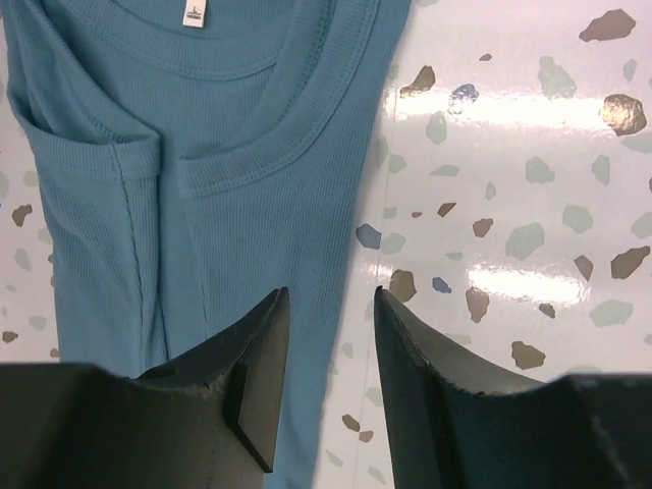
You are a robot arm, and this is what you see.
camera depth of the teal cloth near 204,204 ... 8.6 inches
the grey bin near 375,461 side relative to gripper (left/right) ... No grey bin visible
